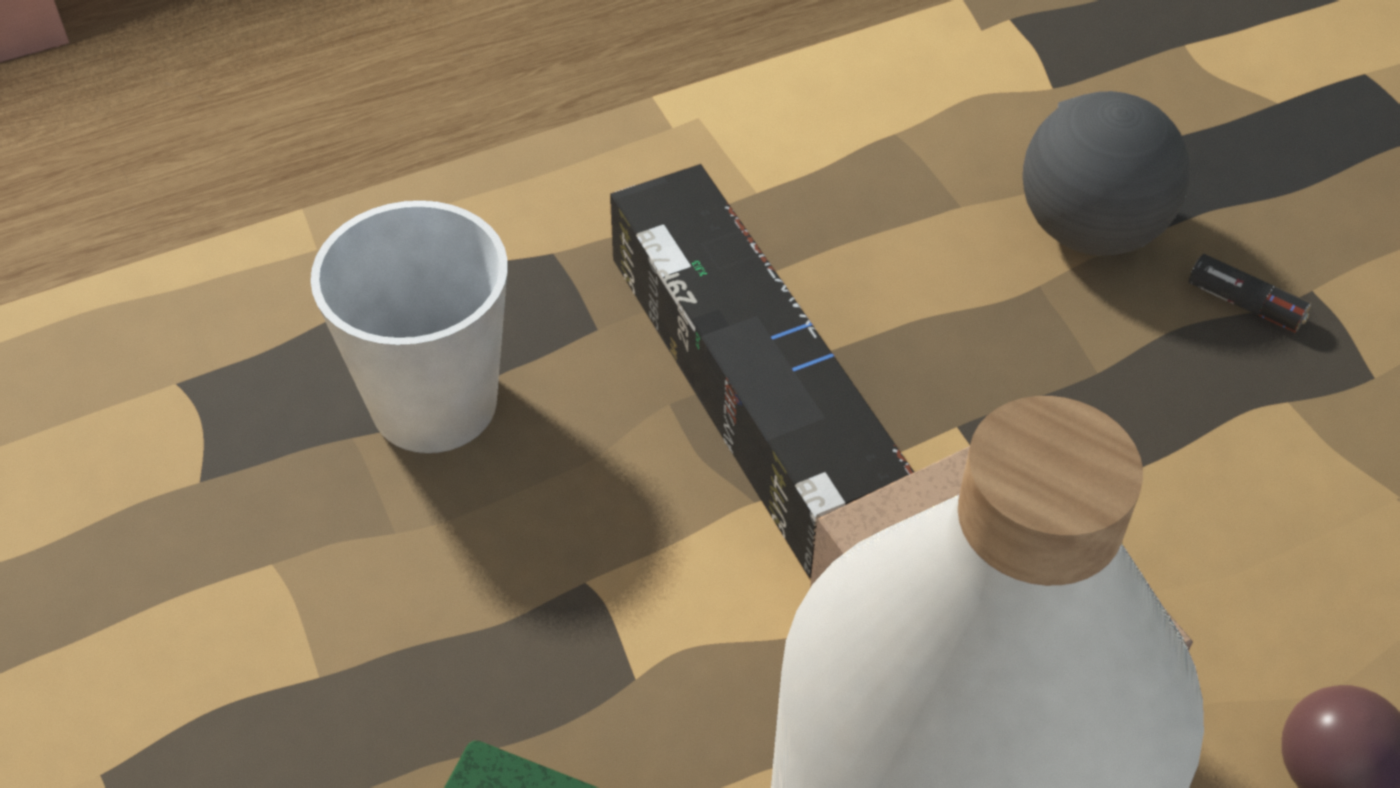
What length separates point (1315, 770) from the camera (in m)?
0.564

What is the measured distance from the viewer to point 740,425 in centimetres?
65.7

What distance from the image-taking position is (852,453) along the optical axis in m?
0.628

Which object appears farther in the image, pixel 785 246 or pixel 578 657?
pixel 785 246

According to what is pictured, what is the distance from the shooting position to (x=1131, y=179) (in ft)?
2.292

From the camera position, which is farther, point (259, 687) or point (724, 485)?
point (724, 485)

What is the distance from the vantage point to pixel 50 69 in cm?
185.3

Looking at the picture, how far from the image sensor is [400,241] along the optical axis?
66.4 centimetres

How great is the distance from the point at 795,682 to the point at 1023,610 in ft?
0.211

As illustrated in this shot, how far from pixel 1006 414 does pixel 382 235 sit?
1.336ft

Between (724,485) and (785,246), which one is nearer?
(724,485)

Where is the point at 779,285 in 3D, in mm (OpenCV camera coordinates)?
(32, -44, 681)

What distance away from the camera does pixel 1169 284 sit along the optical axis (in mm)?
741

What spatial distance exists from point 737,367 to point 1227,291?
8.93 inches

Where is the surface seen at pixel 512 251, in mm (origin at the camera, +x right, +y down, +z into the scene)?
(-83, -63, 750)

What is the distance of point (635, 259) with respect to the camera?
0.713 meters

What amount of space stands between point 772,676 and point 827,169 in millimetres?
269
